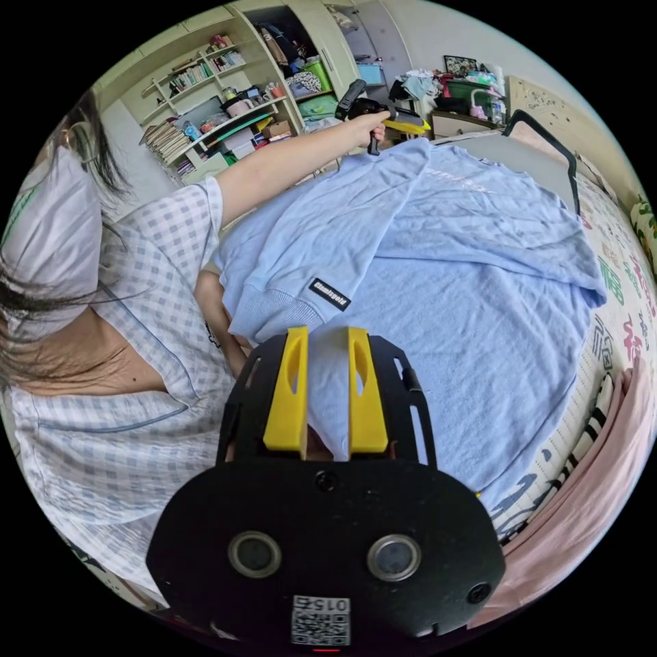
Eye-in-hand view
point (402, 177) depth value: 296 mm
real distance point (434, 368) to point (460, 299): 84 mm
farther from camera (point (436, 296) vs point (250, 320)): point (250, 320)
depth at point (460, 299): 177 mm
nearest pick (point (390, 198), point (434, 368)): point (434, 368)
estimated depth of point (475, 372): 145 mm
